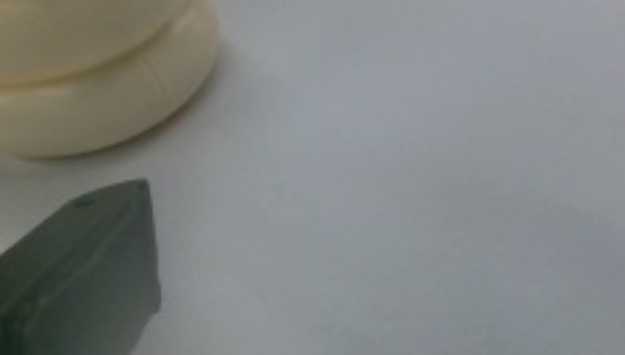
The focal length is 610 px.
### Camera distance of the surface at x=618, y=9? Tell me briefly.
Along the camera's viewing axis, the surface at x=618, y=9 is 23.7cm out.

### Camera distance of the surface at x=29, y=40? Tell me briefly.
Along the camera's viewing axis, the surface at x=29, y=40 is 17.5cm out.

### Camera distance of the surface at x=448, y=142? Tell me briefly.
Along the camera's viewing axis, the surface at x=448, y=142 is 19.8cm out.

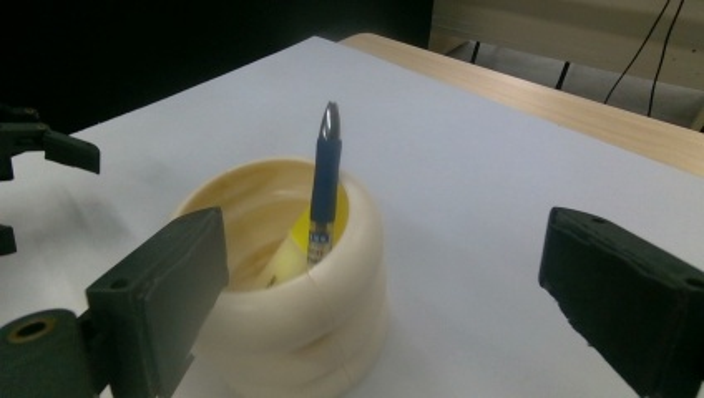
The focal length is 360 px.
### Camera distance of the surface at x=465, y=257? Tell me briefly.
Along the camera's viewing axis, the surface at x=465, y=257 is 24.6cm out.

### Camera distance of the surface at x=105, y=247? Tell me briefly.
Along the camera's viewing axis, the surface at x=105, y=247 is 28.8cm out.

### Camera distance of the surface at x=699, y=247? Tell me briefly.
Along the camera's viewing axis, the surface at x=699, y=247 is 23.3cm out.

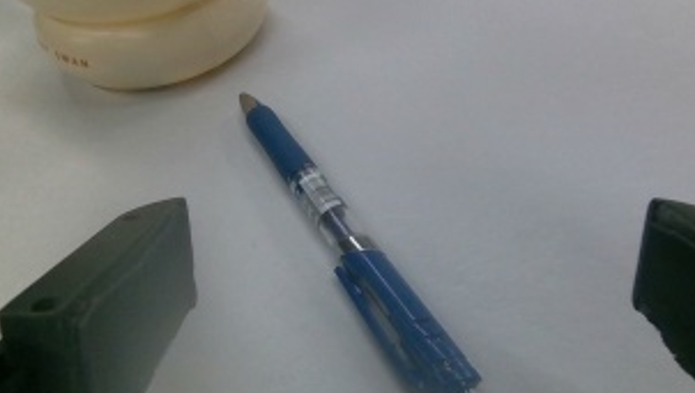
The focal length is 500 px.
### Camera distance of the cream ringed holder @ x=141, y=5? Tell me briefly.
Along the camera's viewing axis, the cream ringed holder @ x=141, y=5 is 18.7cm out.

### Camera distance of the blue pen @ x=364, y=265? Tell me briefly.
Along the camera's viewing axis, the blue pen @ x=364, y=265 is 14.0cm out.

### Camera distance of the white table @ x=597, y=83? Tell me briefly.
Along the camera's viewing axis, the white table @ x=597, y=83 is 19.6cm out.

